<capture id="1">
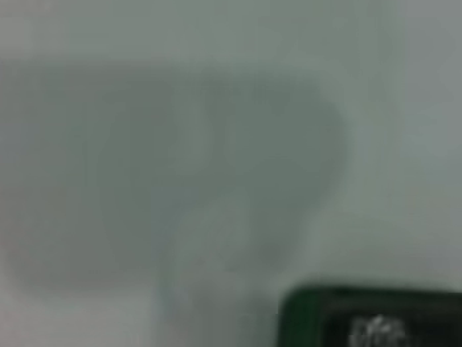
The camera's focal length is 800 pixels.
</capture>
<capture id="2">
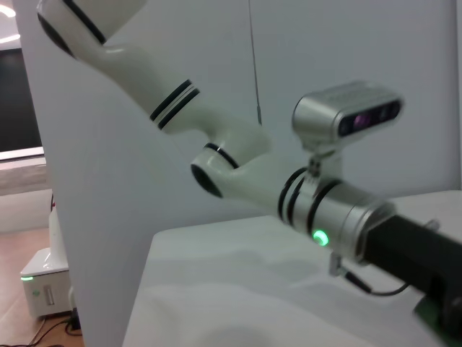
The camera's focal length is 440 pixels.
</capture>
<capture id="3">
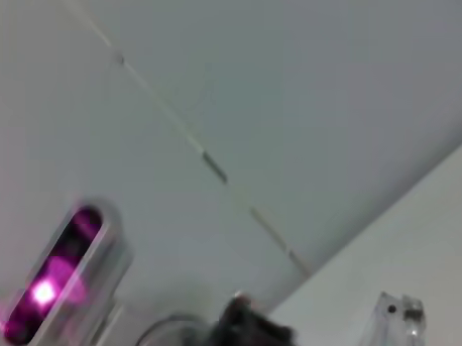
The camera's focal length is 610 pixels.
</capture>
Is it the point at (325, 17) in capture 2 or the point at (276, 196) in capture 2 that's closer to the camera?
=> the point at (276, 196) in capture 2
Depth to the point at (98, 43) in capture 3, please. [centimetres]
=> 67.1 cm
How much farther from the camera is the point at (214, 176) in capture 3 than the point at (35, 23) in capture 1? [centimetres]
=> 55.2 cm
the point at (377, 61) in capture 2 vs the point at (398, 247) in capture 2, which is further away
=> the point at (377, 61) in capture 2
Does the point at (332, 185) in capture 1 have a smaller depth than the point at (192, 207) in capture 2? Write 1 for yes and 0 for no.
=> 1
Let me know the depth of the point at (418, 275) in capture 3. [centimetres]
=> 62.0 cm
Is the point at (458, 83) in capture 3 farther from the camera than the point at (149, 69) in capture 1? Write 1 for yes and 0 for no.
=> 1
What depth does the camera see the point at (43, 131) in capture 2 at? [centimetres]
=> 75.7 cm
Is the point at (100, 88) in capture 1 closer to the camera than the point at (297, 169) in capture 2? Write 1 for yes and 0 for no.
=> 1
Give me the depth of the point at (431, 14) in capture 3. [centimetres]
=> 71.7 cm
